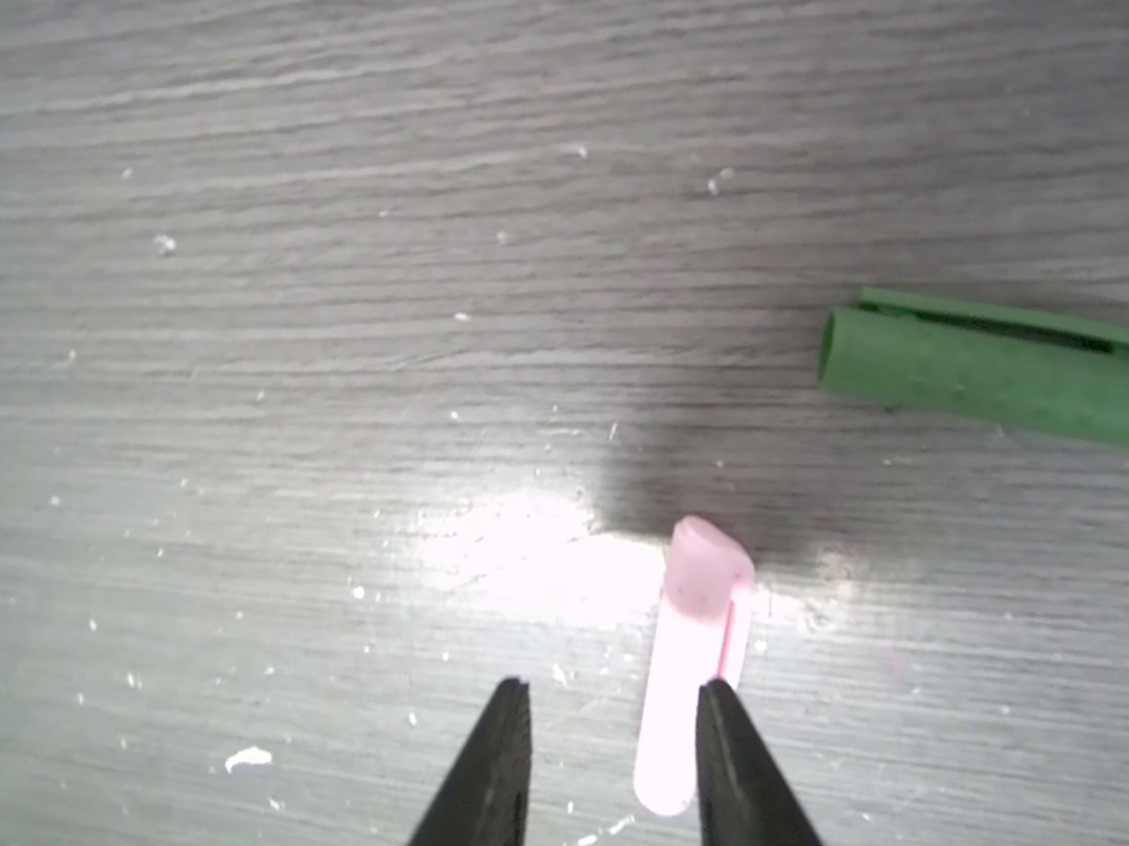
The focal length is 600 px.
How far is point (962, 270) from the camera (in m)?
0.099
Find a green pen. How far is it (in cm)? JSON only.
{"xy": [1077, 377], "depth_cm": 9.1}
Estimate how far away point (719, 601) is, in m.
0.112
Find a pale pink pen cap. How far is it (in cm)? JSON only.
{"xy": [711, 573], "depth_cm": 11.2}
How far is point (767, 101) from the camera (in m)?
0.099
